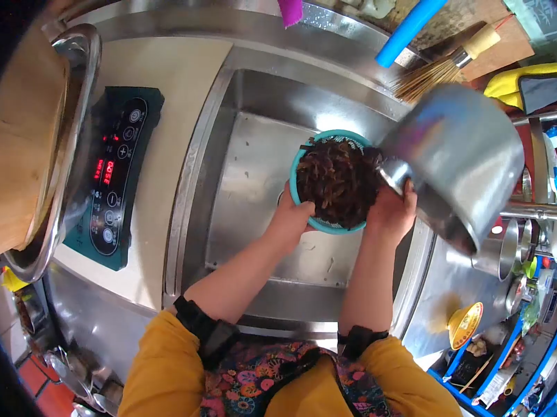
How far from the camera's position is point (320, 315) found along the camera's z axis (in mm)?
666

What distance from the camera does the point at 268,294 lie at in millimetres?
614

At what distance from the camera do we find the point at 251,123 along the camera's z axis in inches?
24.38

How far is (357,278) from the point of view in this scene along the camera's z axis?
0.321 metres

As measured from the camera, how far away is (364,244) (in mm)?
326

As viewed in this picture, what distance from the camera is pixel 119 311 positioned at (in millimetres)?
529

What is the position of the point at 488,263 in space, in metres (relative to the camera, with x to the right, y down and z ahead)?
(0.650, 0.178, 0.408)

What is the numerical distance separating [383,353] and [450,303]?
1.587 ft

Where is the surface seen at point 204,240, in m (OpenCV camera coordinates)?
(-0.211, 0.090, 0.577)

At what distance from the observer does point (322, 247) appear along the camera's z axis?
0.877 m

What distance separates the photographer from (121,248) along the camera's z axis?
28.4 centimetres

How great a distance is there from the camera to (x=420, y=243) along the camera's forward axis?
0.446m

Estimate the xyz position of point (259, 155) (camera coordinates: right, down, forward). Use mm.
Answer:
(-58, -159, 633)
